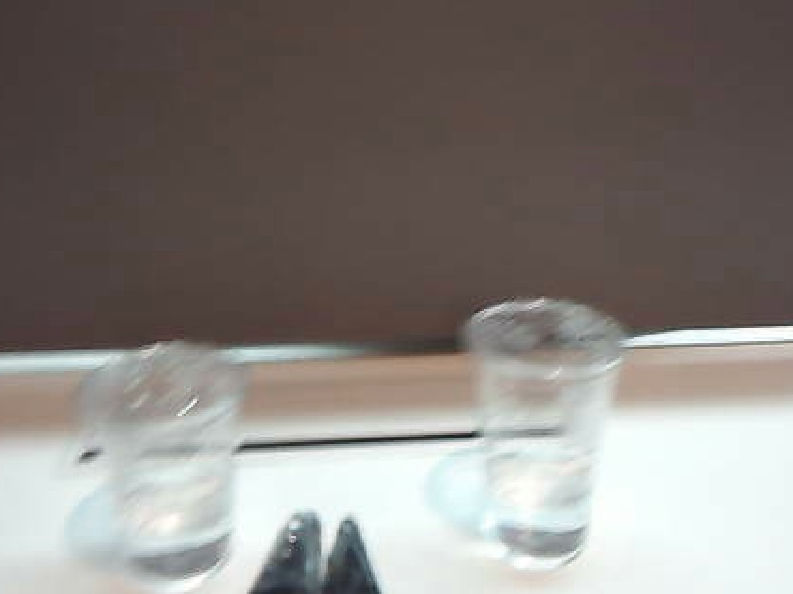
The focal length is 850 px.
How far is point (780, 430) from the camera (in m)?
0.675
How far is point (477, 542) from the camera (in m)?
0.545
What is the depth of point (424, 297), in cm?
75.2
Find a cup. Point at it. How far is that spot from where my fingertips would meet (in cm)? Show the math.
Where the fingertips would meet: pixel (326, 549), depth: about 9.5 cm
Cup: pixel (550, 355), depth: about 48.6 cm
Ahead = object depth - fingertip depth = 48.6 - 9.5 = 39.1 cm
Right of the fingertips: about 9.0 cm
Down from the fingertips: about 4.6 cm
Total distance = sqrt(ahead^2 + right^2 + down^2) = sqrt(39.1^2 + 9.0^2 + 4.6^2) = 40.4 cm
